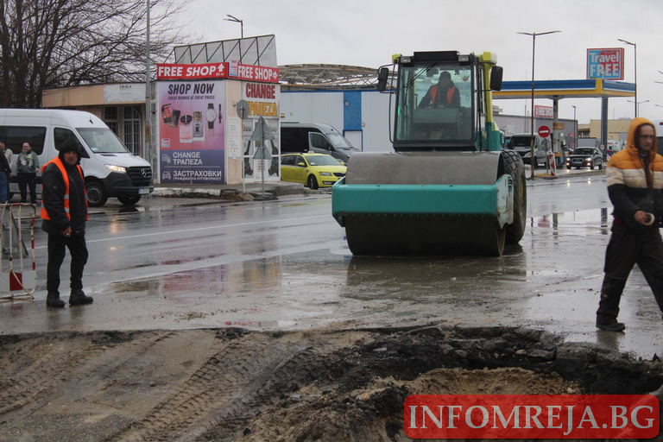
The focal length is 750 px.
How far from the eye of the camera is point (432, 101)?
39.0ft

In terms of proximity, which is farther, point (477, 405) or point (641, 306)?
point (641, 306)

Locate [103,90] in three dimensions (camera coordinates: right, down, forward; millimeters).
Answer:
(-9468, -5423, 31203)

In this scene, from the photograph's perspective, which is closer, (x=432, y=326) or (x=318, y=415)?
(x=318, y=415)

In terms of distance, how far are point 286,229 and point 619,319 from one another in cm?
911

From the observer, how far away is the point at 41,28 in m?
30.9

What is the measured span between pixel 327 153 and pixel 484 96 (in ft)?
77.3

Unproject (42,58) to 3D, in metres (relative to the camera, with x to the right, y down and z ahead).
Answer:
(-12.25, -6.90, 31.92)

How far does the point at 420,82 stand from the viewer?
39.1ft

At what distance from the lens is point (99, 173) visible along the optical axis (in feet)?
69.9

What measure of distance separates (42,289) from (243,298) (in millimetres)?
2597

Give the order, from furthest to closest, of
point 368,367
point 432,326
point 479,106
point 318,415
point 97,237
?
point 97,237, point 479,106, point 432,326, point 368,367, point 318,415

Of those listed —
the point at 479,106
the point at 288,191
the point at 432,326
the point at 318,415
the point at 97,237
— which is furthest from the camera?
the point at 288,191

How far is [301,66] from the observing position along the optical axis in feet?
174

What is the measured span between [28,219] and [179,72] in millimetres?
12035

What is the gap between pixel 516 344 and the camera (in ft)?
18.7

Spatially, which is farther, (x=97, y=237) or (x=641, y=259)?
(x=97, y=237)

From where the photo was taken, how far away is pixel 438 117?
11.8m

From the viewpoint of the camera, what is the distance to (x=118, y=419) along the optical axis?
15.7ft

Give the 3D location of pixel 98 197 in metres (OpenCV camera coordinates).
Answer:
(-6.61, -0.67, 21.38)

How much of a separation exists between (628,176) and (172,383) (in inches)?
149

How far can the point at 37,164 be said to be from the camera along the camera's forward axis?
2028cm

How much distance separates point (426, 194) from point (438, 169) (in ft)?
1.68
